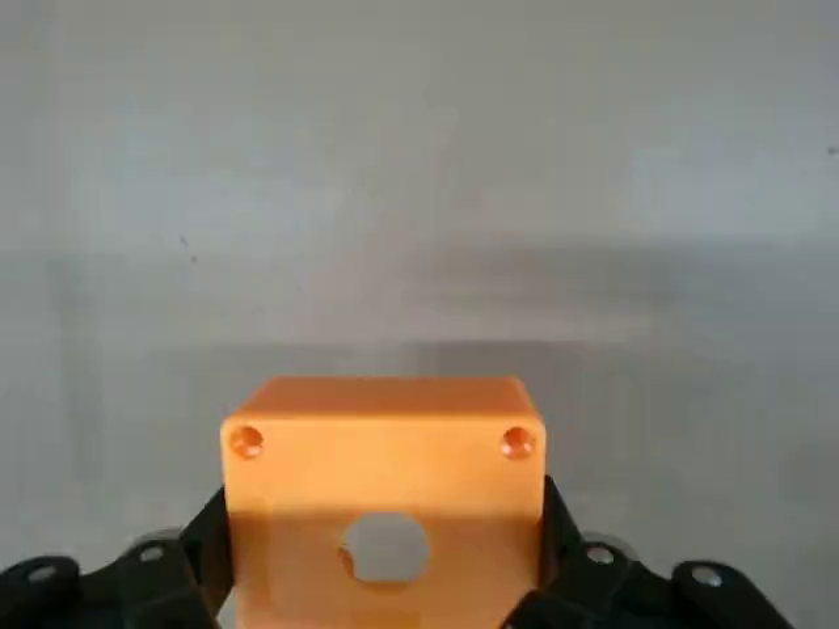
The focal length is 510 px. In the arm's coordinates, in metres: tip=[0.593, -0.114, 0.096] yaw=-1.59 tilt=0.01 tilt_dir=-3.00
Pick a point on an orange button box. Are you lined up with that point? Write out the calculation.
Orange button box: pixel (302, 464)
Spot straight below the gripper: (408, 396)
Offset right in the image ≈ -0.018 m
Offset up in the image ≈ 0.023 m (measured in the arm's xy plane; from this camera angle, the point appears below the landing spot)
Image right, in the arm's axes = (cos(yaw), sin(yaw)) = (cos(-1.59), sin(-1.59)) = (-0.019, -1.000)
Image up, in the arm's axes = (-sin(yaw), cos(yaw)) = (1.000, -0.019)
Move = offset right * image right + offset up * image up = -0.018 * (-0.019, -1.000) + 0.023 * (1.000, -0.019) = (0.023, 0.018) m
Target = tip + move = (0.593, -0.114) + (0.023, 0.018) = (0.616, -0.096) m
Distance to move = sqrt(0.023^2 + 0.018^2) = 0.029 m
Lined up (within 0.02 m)? 0.029 >= 0.02, so no
